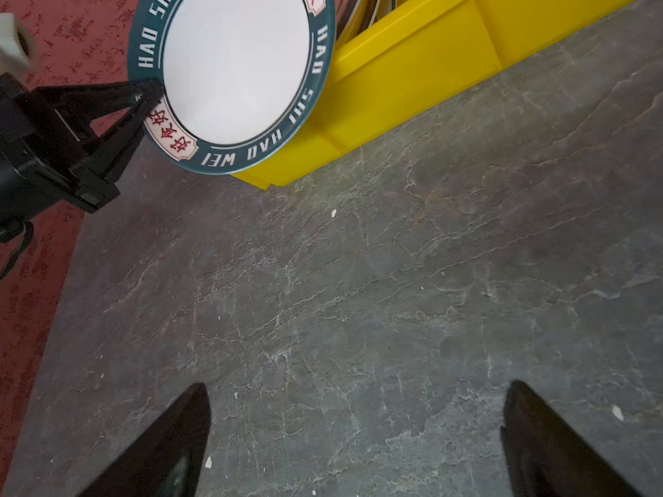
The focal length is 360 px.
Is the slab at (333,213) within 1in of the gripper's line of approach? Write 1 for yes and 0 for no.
0
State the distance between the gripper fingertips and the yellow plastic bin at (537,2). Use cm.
23.5cm
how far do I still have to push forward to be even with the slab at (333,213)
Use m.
0.228m
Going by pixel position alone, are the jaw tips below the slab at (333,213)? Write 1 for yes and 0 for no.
1
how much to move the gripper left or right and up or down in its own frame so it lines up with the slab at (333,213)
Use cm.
left: 1.8cm, then down: 6.5cm
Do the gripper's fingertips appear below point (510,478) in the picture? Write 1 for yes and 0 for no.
0
